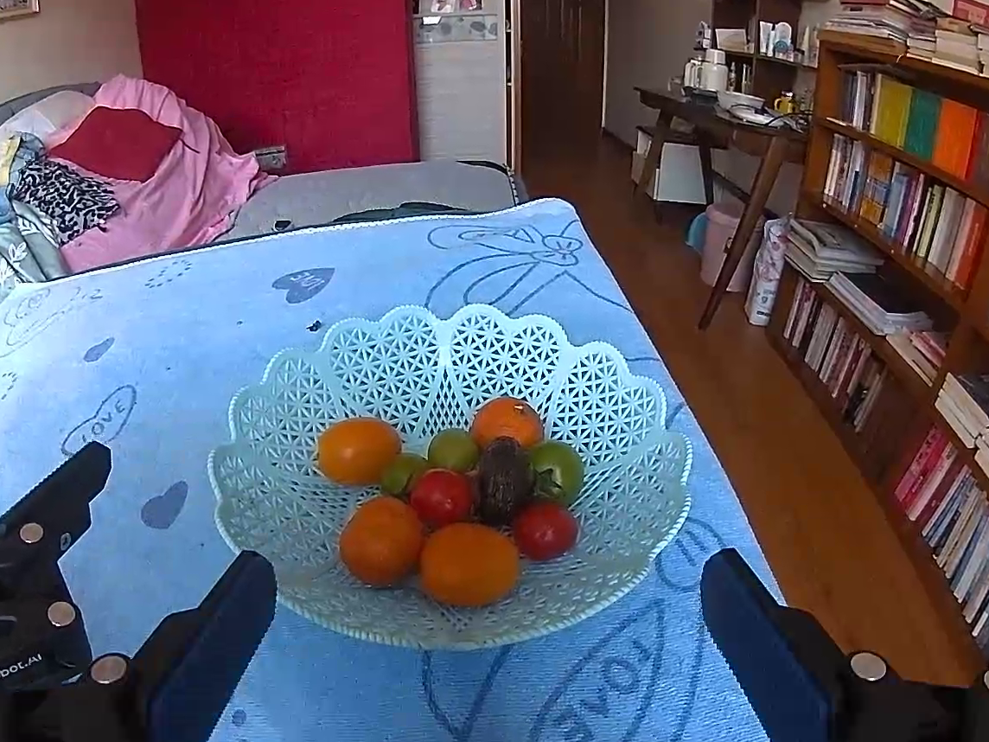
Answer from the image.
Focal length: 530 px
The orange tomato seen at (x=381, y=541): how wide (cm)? 3.3 cm
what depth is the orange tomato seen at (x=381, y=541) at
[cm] 21.0 cm
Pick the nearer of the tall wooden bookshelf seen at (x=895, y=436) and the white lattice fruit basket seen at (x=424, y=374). the white lattice fruit basket
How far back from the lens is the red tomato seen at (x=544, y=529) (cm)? 23.0 cm
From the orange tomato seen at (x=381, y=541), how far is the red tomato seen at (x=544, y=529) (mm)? 71 mm
